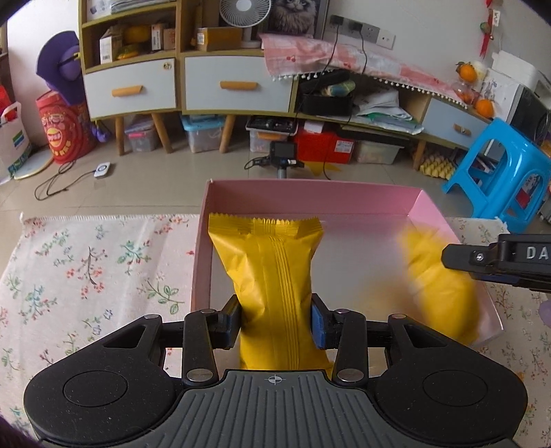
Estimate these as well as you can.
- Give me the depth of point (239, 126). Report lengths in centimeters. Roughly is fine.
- Around 95 cm.
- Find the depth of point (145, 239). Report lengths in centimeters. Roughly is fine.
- Looks like 24 cm.
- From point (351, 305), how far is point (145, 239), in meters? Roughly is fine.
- It's about 0.21 m.
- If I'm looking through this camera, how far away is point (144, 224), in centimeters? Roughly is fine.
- 25 cm or so.
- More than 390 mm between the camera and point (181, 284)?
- no
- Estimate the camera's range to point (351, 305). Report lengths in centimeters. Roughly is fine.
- Looks like 21 cm.
